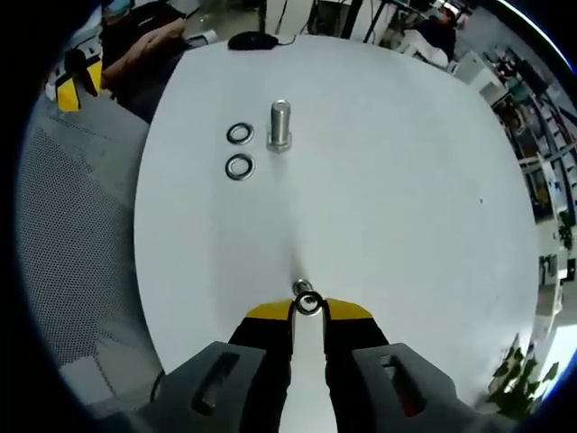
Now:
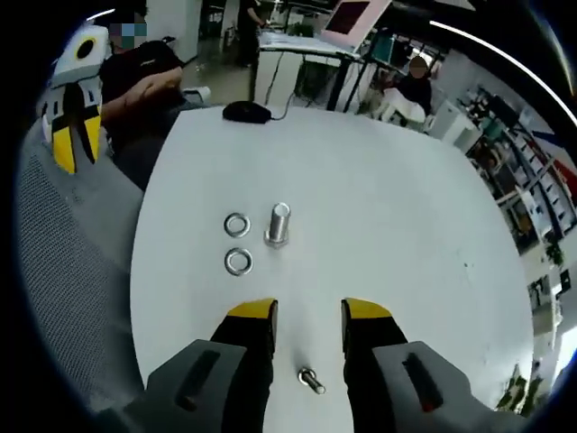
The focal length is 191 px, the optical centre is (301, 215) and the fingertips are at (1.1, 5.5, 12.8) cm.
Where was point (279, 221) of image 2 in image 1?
[279, 118]
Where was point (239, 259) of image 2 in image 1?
[241, 165]
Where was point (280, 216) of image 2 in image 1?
[280, 112]
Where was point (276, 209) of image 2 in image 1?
[274, 104]
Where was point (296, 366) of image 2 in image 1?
[291, 277]
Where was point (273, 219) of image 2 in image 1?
[273, 118]
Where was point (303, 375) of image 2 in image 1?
[298, 286]
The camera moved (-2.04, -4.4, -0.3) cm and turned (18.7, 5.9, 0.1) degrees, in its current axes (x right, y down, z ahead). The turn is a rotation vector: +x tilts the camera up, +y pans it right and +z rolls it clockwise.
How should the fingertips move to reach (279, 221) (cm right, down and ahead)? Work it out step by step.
In image 1: (279, 118)
Lens distortion: too large to triangulate
Depth by eye ≈ 19.9 cm
Right of the camera = (x - centre x) · depth / focal length = (279 - 301) · 19.9 / 191 = -2.3 cm
Down from the camera = (y - centre y) · depth / focal length = (221 - 215) · 19.9 / 191 = 0.6 cm
Offset = (right, down, depth) - fingertips = (-2.3, 0.6, 19.9) - (1.1, 5.5, 12.8) = (-3.4, -4.9, 7.1) cm
Would the fingertips close on that exact spot? no
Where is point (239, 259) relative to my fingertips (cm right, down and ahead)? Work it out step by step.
In image 1: (241, 165)
Lens distortion: too large to triangulate
Depth by eye ≈ 22.3 cm
Right of the camera ≈ -7.6 cm
Down from the camera ≈ 5.5 cm
Offset = (right, down, depth) - fingertips = (-7.6, 5.5, 22.3) - (1.1, 5.5, 12.8) = (-8.7, 0.0, 9.5) cm
Would the fingertips close on that exact spot? no
